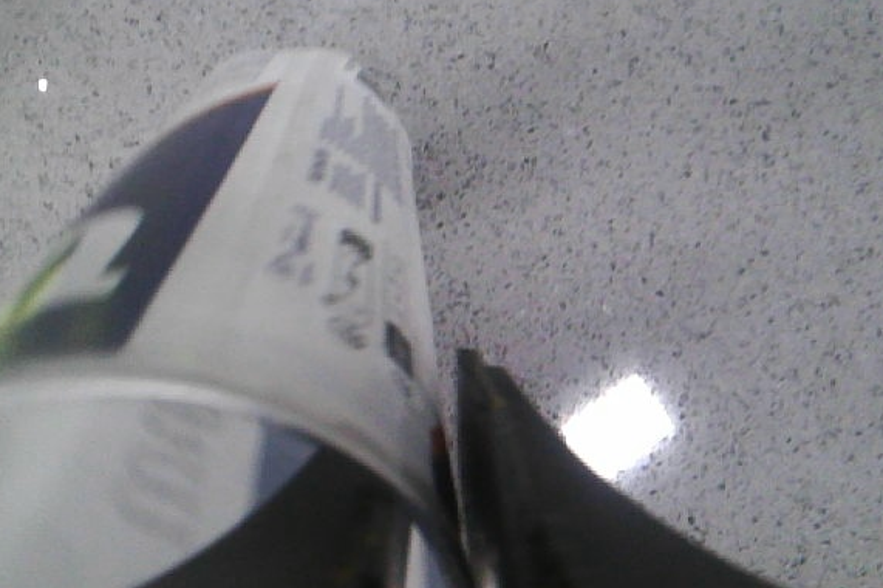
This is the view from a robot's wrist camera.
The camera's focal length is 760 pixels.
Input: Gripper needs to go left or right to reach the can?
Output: Left
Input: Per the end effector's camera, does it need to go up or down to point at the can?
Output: Up
